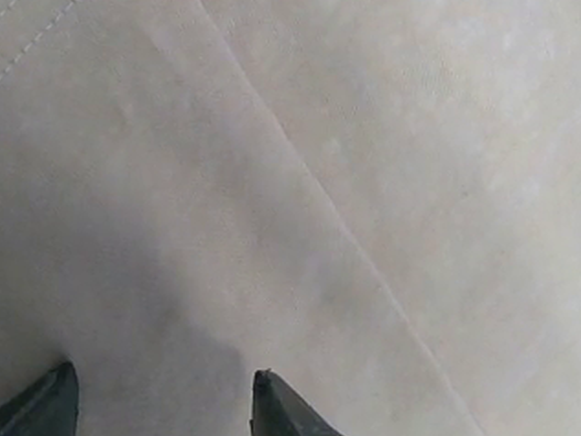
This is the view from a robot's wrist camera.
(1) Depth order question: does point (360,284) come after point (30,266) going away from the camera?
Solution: Yes
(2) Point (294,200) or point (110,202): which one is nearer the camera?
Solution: Point (110,202)
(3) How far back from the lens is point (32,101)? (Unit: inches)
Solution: 5 in
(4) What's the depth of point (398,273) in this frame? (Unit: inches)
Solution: 7 in
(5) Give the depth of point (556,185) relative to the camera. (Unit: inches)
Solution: 8 in
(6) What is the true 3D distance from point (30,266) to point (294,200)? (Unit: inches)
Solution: 2 in
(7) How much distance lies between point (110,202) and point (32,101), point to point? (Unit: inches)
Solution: 1 in
